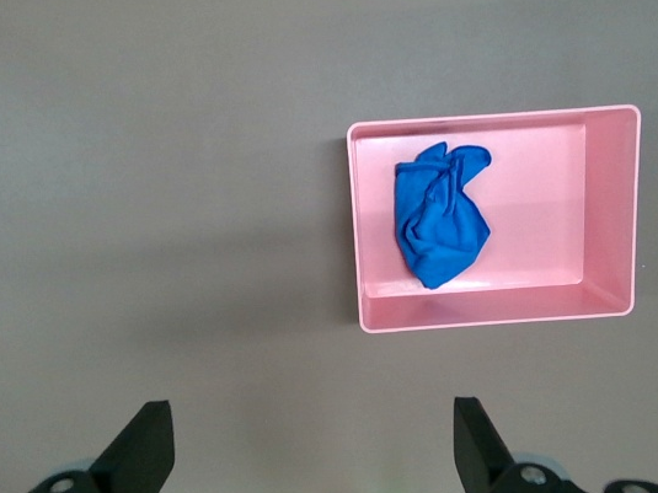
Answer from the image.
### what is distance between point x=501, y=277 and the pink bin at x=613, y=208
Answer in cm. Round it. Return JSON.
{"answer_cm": 16}

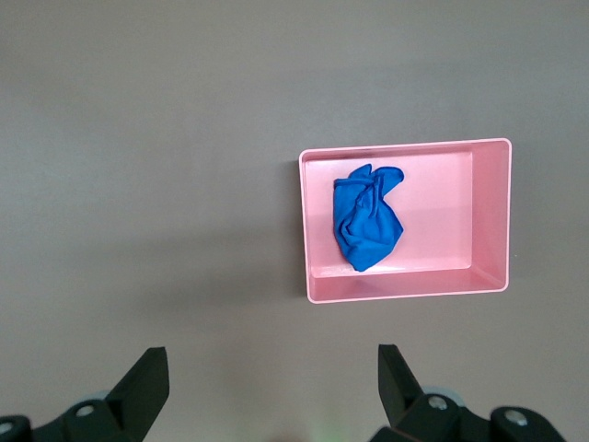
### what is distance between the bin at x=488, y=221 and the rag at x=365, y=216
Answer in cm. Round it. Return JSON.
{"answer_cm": 20}

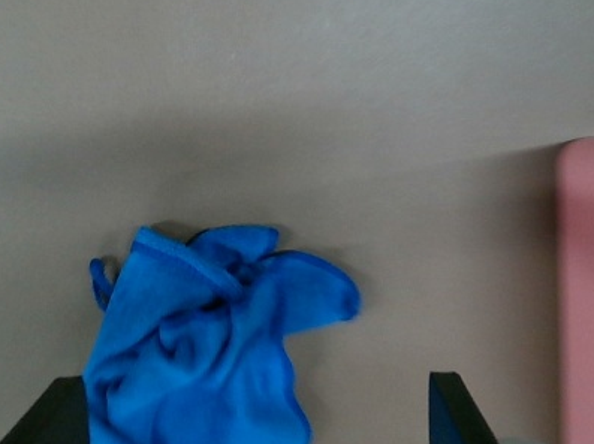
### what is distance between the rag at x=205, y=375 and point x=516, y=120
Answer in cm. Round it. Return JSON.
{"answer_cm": 19}

